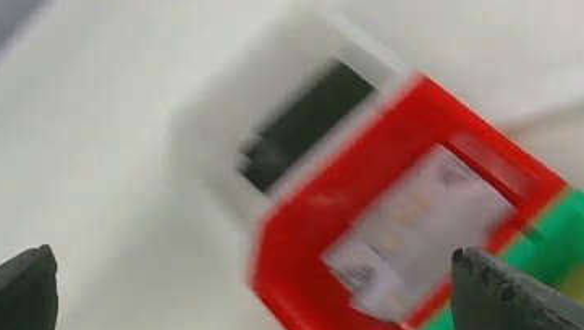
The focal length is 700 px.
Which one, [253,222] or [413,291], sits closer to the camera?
[413,291]

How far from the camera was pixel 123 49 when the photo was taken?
686 mm

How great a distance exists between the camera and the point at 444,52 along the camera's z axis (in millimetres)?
545

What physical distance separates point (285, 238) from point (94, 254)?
0.686 ft

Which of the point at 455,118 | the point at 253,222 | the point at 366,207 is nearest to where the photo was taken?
the point at 455,118

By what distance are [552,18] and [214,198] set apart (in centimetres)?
28.3

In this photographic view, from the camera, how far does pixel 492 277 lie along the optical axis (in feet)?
0.413

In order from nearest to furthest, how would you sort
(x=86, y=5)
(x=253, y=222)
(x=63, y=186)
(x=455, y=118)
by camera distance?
1. (x=455, y=118)
2. (x=253, y=222)
3. (x=63, y=186)
4. (x=86, y=5)

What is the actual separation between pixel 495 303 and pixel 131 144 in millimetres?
537

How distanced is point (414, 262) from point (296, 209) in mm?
86

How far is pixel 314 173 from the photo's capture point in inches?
17.59

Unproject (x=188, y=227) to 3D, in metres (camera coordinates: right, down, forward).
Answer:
(-0.084, 0.051, 0.562)

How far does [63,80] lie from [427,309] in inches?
18.56

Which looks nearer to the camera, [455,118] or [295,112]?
[455,118]

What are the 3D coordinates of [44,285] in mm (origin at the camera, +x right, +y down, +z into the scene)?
(-49, 24, 136)

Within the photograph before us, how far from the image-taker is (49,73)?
0.713m

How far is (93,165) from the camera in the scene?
2.072 ft

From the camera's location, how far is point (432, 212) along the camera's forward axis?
475mm

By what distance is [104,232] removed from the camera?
1.944 ft

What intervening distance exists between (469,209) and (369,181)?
0.068 meters

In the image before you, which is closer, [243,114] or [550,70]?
[550,70]

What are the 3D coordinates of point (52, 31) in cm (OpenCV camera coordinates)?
(-25.8, -14.3, 74.2)

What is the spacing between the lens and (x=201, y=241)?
55.1 cm
